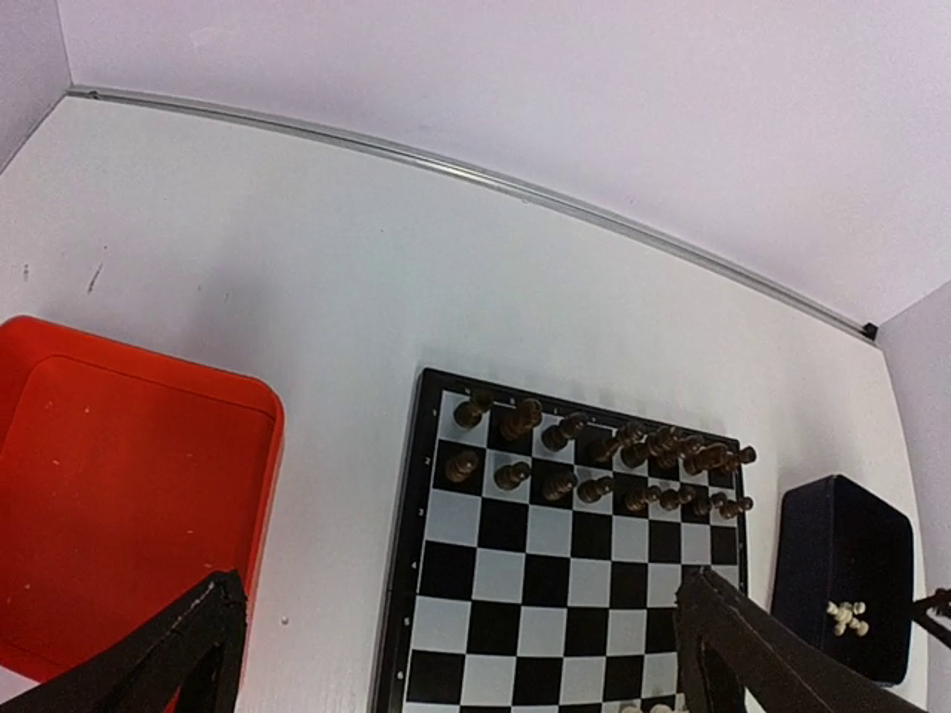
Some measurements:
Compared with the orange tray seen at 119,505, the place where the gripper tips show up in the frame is lower.
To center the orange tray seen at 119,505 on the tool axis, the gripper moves 19.8 centimetres left and 9.6 centimetres down.
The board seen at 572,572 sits 22.9 centimetres from the gripper's fingertips.
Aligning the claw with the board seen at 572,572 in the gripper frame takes 7.0 centimetres right and 16.5 centimetres down.
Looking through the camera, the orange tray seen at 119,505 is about 23.7 centimetres away.
